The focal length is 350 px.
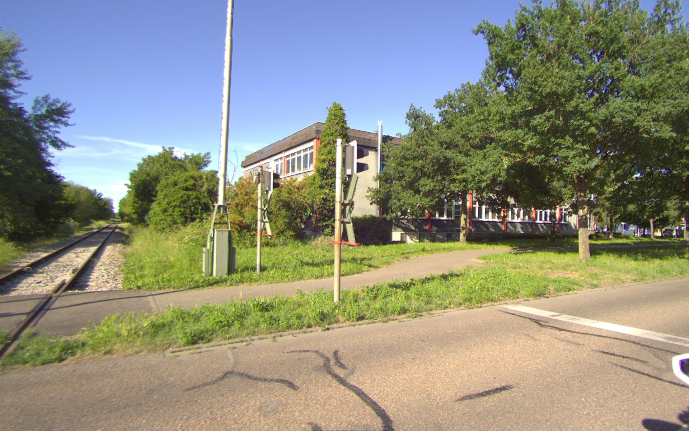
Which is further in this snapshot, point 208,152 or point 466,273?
point 208,152

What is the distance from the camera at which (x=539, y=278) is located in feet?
30.6

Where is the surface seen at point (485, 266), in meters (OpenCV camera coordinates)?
(4.65, 1.56, 11.89)

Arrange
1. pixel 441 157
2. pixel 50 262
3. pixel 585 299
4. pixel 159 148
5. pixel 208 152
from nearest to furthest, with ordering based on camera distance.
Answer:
pixel 585 299 < pixel 50 262 < pixel 441 157 < pixel 208 152 < pixel 159 148

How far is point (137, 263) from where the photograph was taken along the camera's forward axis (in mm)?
10042

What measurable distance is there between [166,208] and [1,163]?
13.9 meters

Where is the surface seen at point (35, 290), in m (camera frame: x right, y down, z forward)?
(-6.22, 1.38, 7.06)

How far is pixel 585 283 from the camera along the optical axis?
364 inches

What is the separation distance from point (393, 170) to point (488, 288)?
49.0ft

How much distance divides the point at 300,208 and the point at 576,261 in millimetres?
12570

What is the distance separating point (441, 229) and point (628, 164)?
1543 centimetres

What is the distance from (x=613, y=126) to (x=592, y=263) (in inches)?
190

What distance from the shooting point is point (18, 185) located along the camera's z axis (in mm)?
26690

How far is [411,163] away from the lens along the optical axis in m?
21.3

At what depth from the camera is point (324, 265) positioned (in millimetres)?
10864

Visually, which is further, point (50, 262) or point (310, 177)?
point (310, 177)

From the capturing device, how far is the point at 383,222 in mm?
25029

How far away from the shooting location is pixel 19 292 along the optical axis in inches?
268

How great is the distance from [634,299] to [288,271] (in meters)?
8.20

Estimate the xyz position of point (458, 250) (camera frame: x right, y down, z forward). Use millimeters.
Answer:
(5731, 1606, 18175)

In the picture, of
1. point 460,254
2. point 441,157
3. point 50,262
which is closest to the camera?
point 50,262

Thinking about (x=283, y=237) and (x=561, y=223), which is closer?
(x=283, y=237)

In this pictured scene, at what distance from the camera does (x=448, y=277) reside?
8.30 meters
